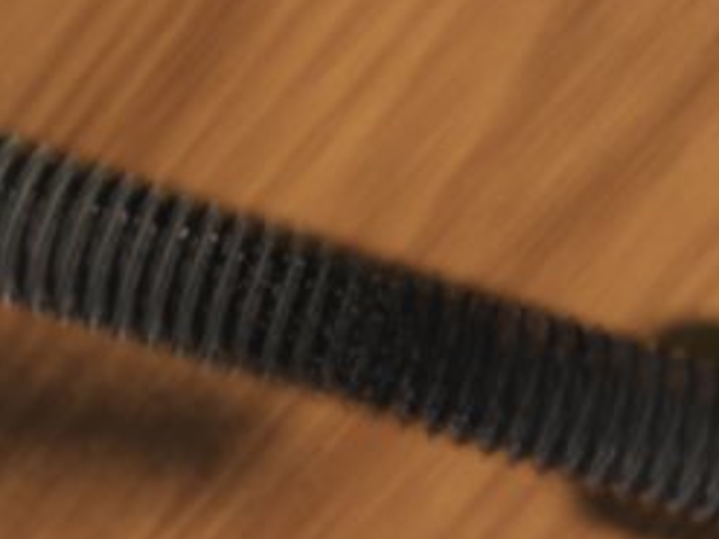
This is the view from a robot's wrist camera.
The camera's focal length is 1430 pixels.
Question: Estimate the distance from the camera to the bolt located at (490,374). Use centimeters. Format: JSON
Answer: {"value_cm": 16.4}

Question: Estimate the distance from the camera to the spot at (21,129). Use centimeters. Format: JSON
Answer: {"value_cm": 18.3}

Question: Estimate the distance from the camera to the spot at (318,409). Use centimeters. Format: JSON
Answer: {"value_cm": 18.8}

